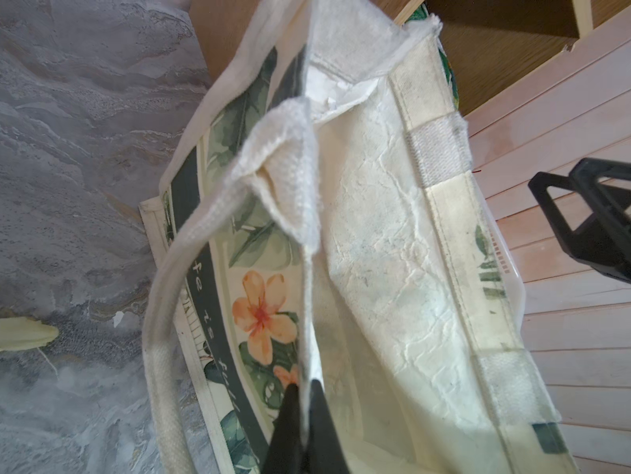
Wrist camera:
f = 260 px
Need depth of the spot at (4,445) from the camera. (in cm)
16.5
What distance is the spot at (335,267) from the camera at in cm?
23.1
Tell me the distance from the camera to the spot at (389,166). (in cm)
19.8
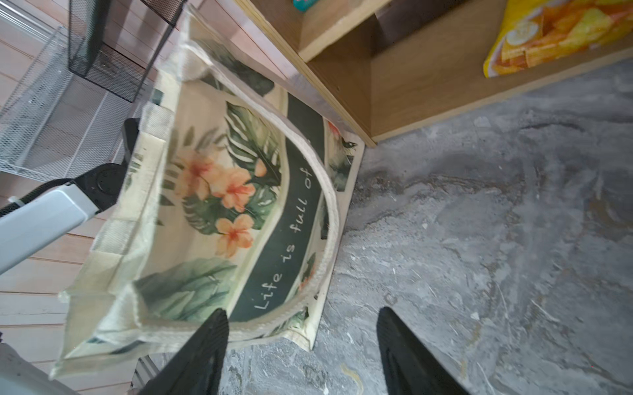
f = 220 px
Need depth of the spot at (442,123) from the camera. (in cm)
26.7
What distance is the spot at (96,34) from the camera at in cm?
46.5
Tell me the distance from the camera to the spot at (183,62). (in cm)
15.2
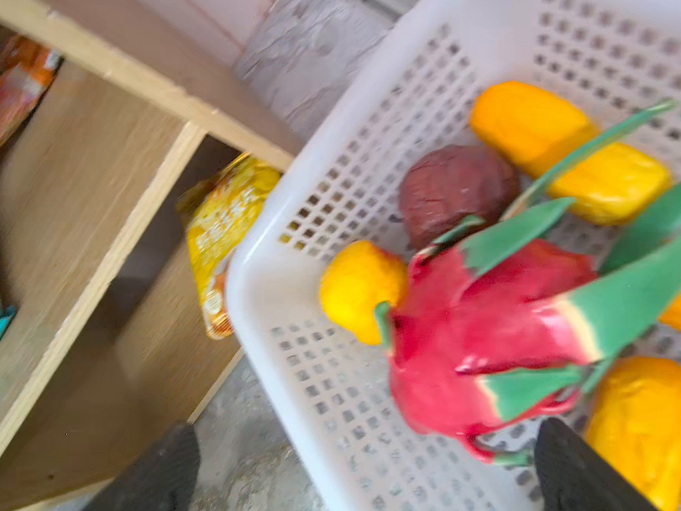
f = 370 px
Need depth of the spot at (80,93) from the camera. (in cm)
25.4
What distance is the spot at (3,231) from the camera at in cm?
28.0
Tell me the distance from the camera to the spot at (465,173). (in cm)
20.9
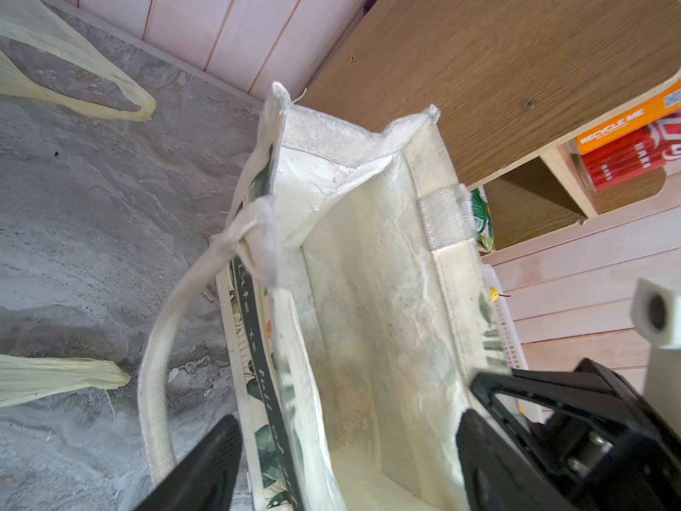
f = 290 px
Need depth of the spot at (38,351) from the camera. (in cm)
23.4
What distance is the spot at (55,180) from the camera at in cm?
27.6
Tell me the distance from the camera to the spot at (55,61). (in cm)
30.9
